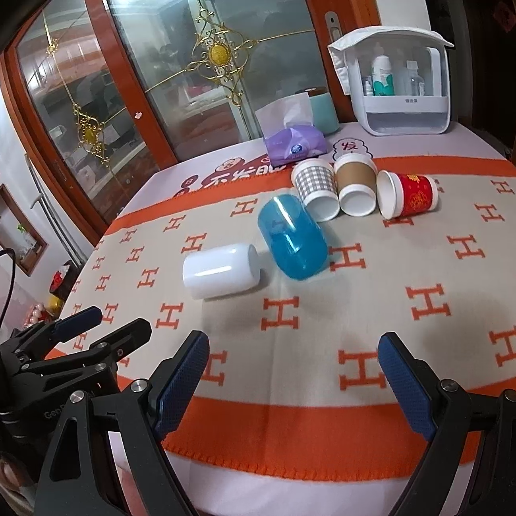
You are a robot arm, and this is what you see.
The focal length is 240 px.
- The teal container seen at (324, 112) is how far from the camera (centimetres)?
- Approximately 54.3 centimetres.
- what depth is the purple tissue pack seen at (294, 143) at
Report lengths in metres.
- I'd say 0.499 metres.
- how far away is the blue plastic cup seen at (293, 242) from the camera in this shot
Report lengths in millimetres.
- It's 283 millimetres away.
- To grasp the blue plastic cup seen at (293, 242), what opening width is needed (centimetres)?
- Something like 7.1 centimetres.
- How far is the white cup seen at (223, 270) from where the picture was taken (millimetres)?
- 289 millimetres or so.
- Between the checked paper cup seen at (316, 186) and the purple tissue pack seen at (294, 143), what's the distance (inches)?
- Around 9.2 inches.
